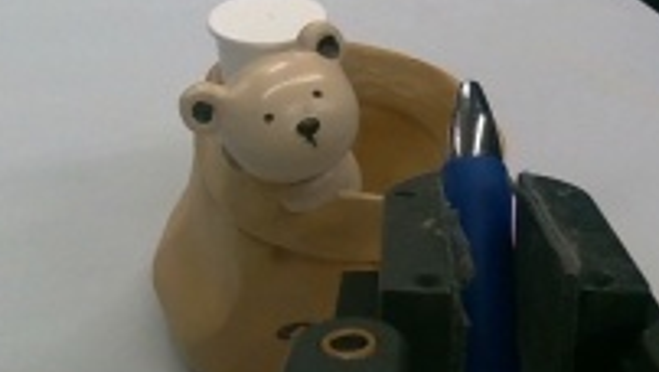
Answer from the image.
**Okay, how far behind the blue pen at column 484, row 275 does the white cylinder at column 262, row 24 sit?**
7.2 centimeters

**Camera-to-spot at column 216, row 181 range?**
16.6 centimeters

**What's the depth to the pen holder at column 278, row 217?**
15.8 centimeters

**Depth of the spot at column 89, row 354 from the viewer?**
20.2 centimeters

